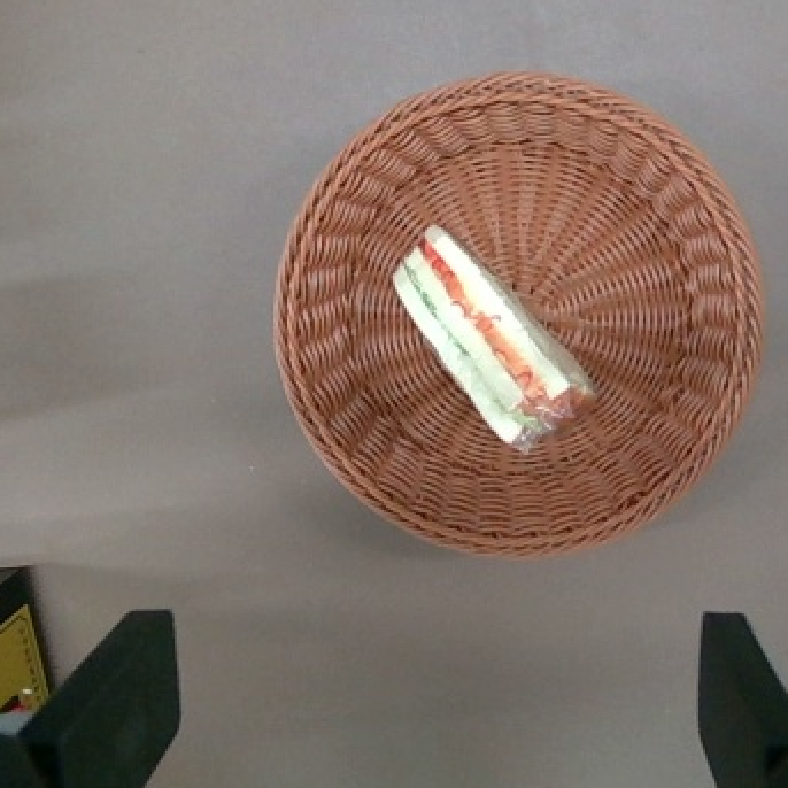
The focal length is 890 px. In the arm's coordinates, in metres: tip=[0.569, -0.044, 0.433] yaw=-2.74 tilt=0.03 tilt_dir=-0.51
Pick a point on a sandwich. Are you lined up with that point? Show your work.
Sandwich: at (490, 338)
Going straight down, the gripper lands at: (498, 353)
Gap right in the image ≈ -0.004 m
Gap up in the image ≈ 0.007 m
Image right, in the arm's axes = (cos(yaw), sin(yaw)) = (cos(-2.74), sin(-2.74)) = (-0.920, -0.391)
Image up, in the arm's axes = (-sin(yaw), cos(yaw)) = (0.391, -0.920)
Move = gap right × image right + gap up × image up = -0.004 × (-0.920, -0.391) + 0.007 × (0.391, -0.920) = (0.006, -0.005) m
Target = tip + move = (0.569, -0.044) + (0.006, -0.005) = (0.575, -0.049) m
Length of the move = √(0.006² + (-0.005)²) = 0.008 m
Lined up (within 0.02 m)? 0.008 < 0.02, so yes
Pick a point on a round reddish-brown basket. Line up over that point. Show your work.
Round reddish-brown basket: at (644, 237)
Going straight down, the gripper lands at: (498, 353)
Gap right in the image ≈ 0.091 m
Gap up in the image ≈ 0.059 m
Image right, in the arm's axes = (cos(yaw), sin(yaw)) = (cos(-2.74), sin(-2.74)) = (-0.920, -0.391)
Image up, in the arm's axes = (-sin(yaw), cos(yaw)) = (0.391, -0.920)
Move = gap right × image right + gap up × image up = 0.091 × (-0.920, -0.391) + 0.059 × (0.391, -0.920) = (-0.061, -0.090) m
Target = tip + move = (0.569, -0.044) + (-0.061, -0.090) = (0.508, -0.134) m
Length of the move = √((-0.061)² + (-0.090)²) = 0.109 m
Already lined up (within 0.02 m)? 0.109 ≥ 0.02, so no
